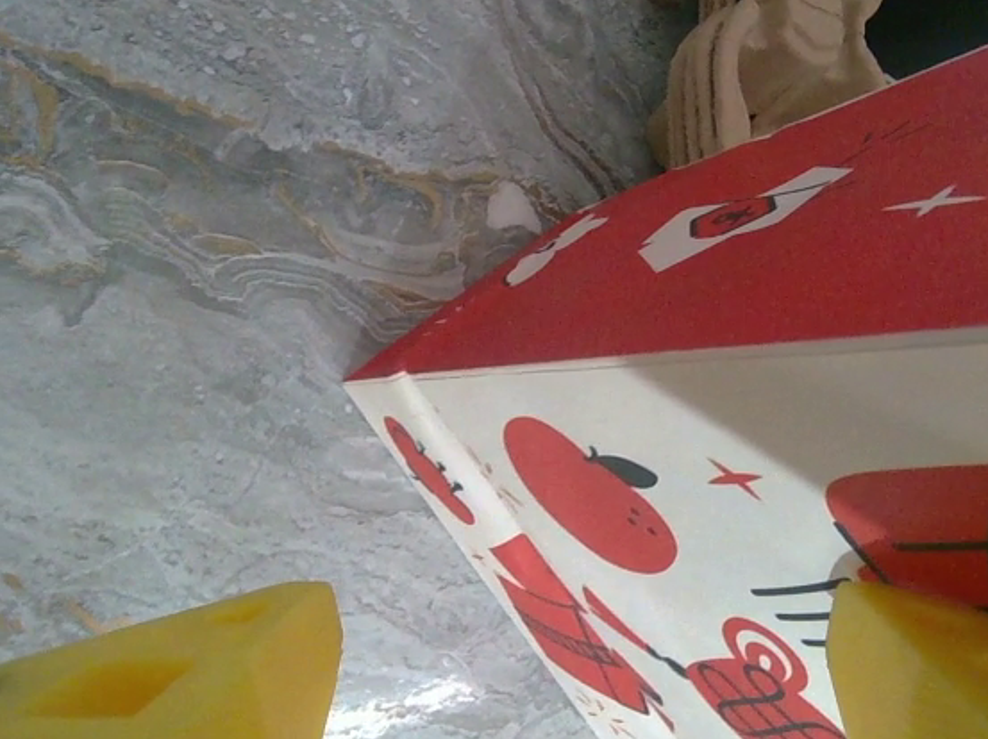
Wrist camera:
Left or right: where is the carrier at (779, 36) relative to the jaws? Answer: Right
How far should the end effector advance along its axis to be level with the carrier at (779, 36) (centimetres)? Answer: Around 20.1 centimetres
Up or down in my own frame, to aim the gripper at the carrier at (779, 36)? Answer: Up
